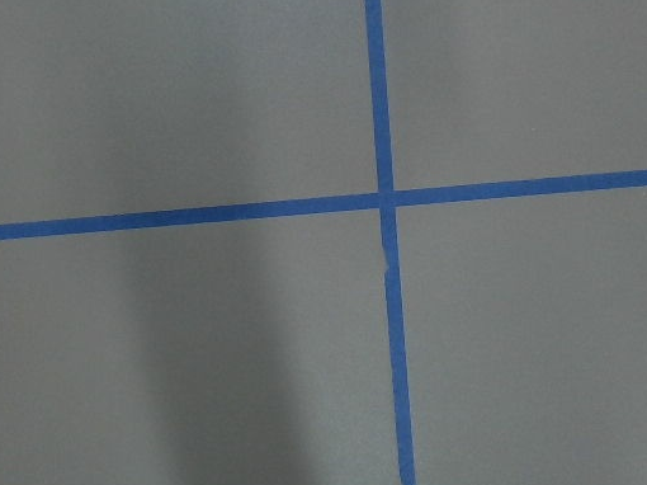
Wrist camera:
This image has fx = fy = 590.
the depth at point x=14, y=451, in cm? Answer: Measured from the camera, point x=14, y=451 is 39.0 cm away.
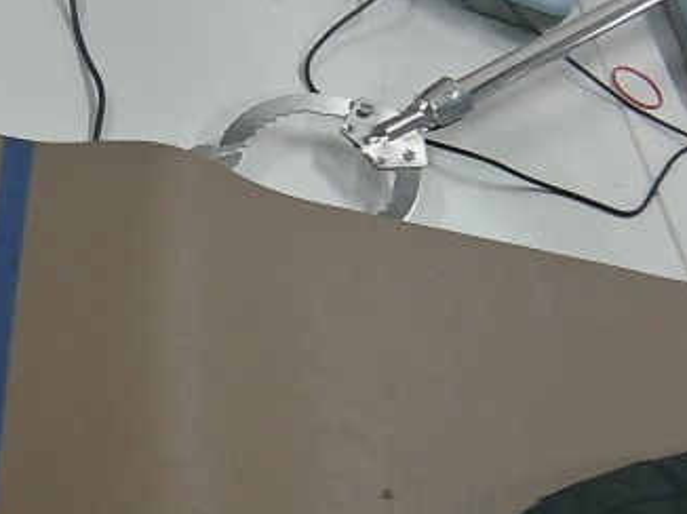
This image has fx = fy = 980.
the depth at point x=247, y=437, in cm? Answer: Measured from the camera, point x=247, y=437 is 28.7 cm away.
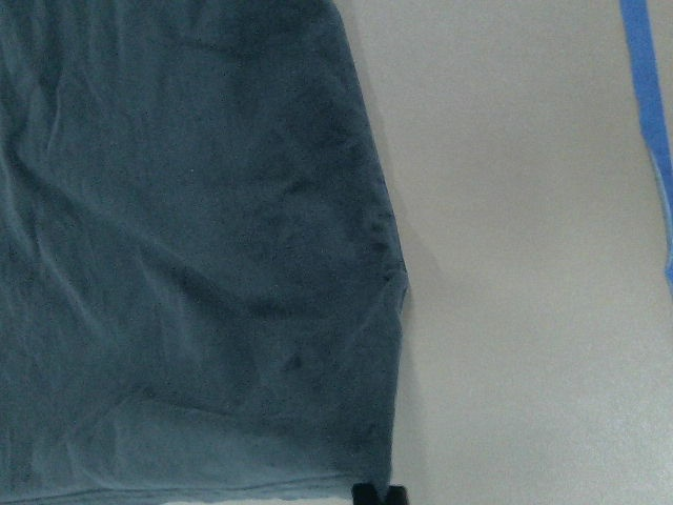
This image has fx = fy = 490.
the depth at point x=44, y=330, in cm? Answer: Measured from the camera, point x=44, y=330 is 32.9 cm away.
